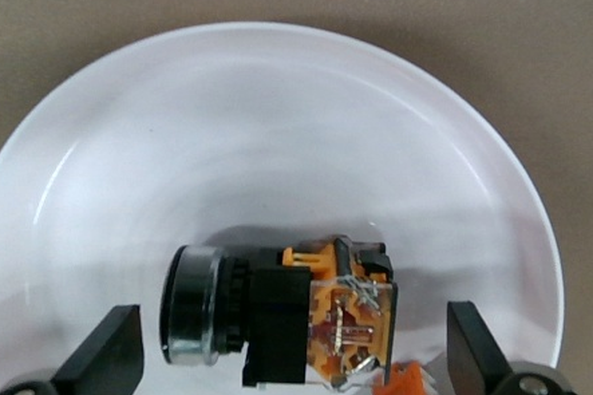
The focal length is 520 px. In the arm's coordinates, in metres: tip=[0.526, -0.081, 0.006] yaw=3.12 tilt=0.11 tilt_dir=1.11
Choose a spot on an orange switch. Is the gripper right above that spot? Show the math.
Orange switch: at (287, 316)
Where the gripper would land: (294, 312)
Offset right in the image ≈ -0.001 m
Offset up in the image ≈ 0.006 m
Image right, in the arm's axes = (cos(yaw), sin(yaw)) = (cos(3.12), sin(3.12)) = (-1.000, 0.022)
Image up, in the arm's axes = (-sin(yaw), cos(yaw)) = (-0.022, -1.000)
Move = offset right × image right + offset up × image up = -0.001 × (-1.000, 0.022) + 0.006 × (-0.022, -1.000) = (0.001, -0.006) m
Target = tip + move = (0.526, -0.081) + (0.001, -0.006) = (0.527, -0.087) m
Length of the move = √(0.001² + (-0.006)²) = 0.006 m
Lined up (within 0.02 m)? 0.006 < 0.02, so yes
